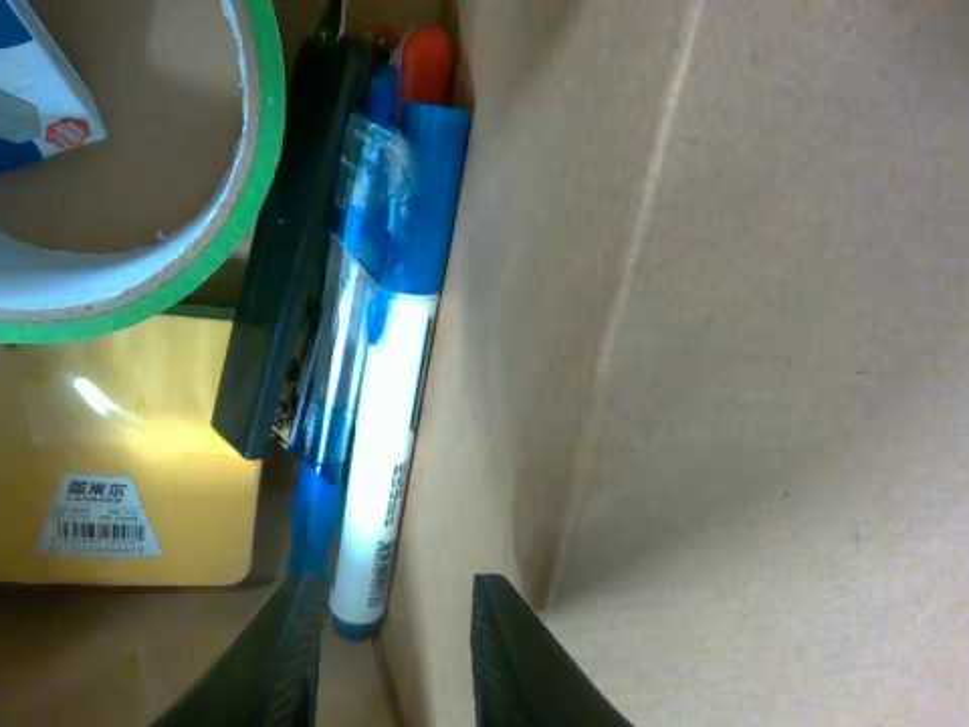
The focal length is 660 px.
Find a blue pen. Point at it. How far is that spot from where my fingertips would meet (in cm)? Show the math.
Where the fingertips would meet: pixel (396, 602), depth ~ 9.5 cm
Blue pen: pixel (437, 124), depth ~ 13.0 cm
Forward = object depth - fingertip depth = 13.0 - 9.5 = 3.5 cm
Right of the fingertips ~ 0.8 cm
Down from the fingertips ~ -8.2 cm
Straight-line distance = sqrt(forward**2 + right**2 + down**2) = sqrt(3.5**2 + 0.8**2 + (-8.2)**2) = 9.0 cm
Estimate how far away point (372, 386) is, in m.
0.150
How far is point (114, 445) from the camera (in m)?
0.159
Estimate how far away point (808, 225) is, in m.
0.084
